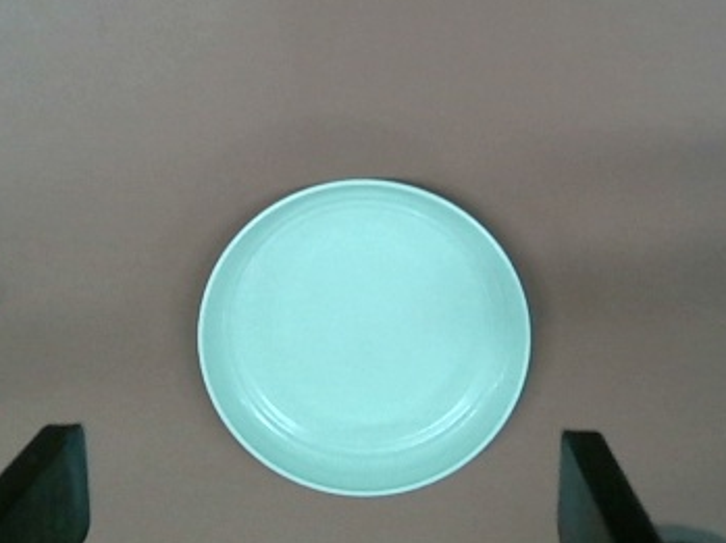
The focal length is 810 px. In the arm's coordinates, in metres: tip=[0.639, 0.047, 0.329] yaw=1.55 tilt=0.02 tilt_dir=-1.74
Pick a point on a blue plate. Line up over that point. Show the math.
Blue plate: pixel (367, 327)
Spot straight below the gripper: (373, 194)
Error right in the image ≈ -0.005 m
Error up in the image ≈ -0.085 m
Image right, in the arm's axes = (cos(yaw), sin(yaw)) = (cos(1.55), sin(1.55)) = (0.021, 1.000)
Image up, in the arm's axes = (-sin(yaw), cos(yaw)) = (-1.000, 0.021)
Move = error right × image right + error up × image up = -0.005 × (0.021, 1.000) + (-0.085) × (-1.000, 0.021) = (0.085, -0.007) m
Goal = tip + move = (0.639, 0.047) + (0.085, -0.007) = (0.724, 0.040) m
Distance to move = √(0.085² + (-0.007)²) = 0.085 m
Lined up before the move (within 0.02 m)? 0.085 ≥ 0.02, so no
